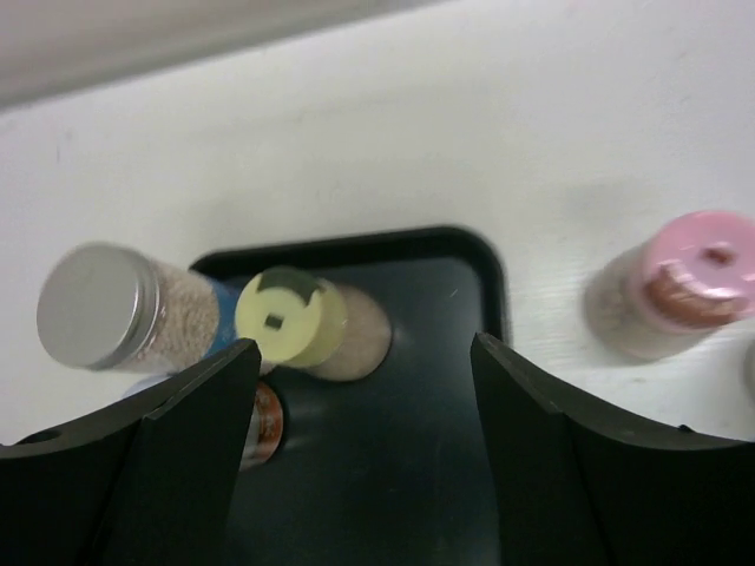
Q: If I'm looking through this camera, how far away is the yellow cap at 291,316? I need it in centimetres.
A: 22.3
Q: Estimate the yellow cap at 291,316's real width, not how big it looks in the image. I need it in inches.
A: 2.2
